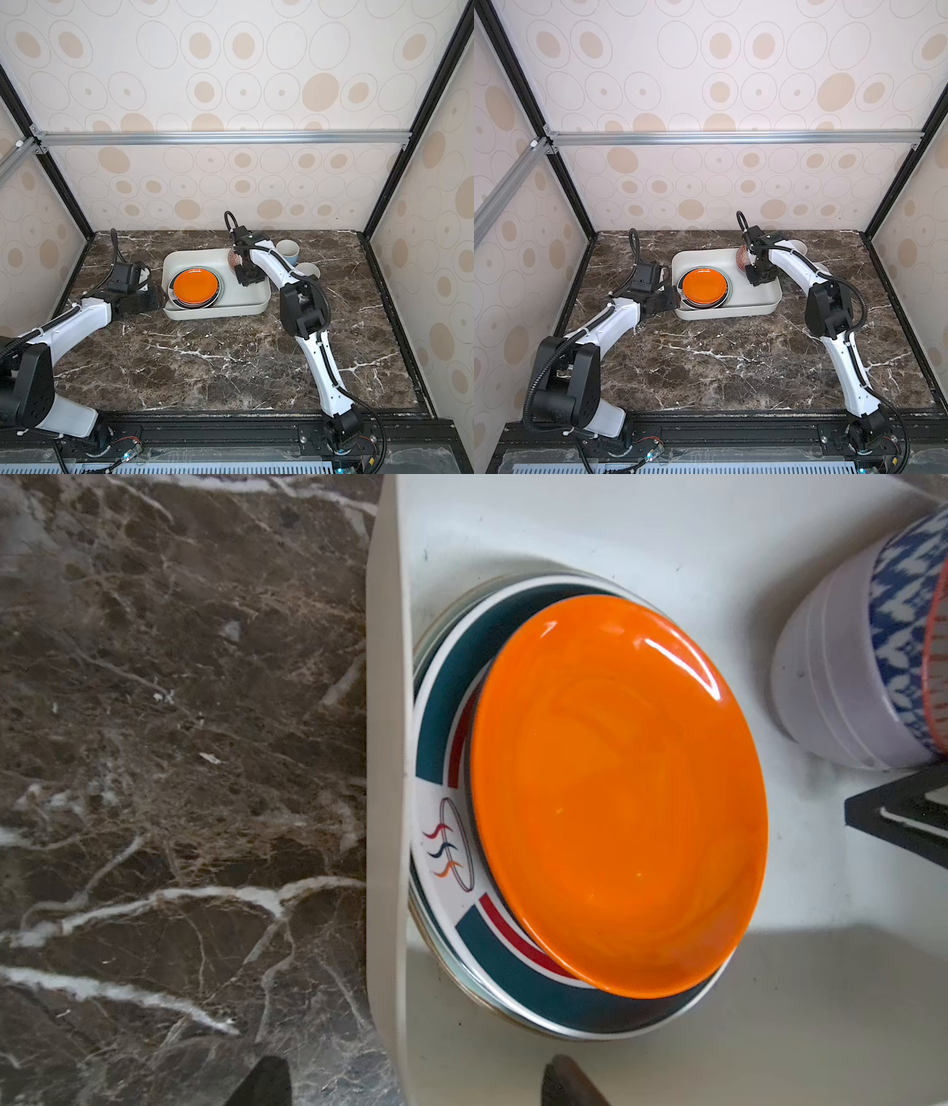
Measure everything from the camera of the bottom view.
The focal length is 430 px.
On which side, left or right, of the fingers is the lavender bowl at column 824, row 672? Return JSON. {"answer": "right"}
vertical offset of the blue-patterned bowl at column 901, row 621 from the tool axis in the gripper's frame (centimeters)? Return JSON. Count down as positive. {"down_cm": -8.2}
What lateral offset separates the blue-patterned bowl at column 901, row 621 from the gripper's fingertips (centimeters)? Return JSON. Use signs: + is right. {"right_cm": 22.2}
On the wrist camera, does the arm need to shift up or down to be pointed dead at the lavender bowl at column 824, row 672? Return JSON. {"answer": "up"}
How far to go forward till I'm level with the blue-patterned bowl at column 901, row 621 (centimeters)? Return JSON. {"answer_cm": 15.0}
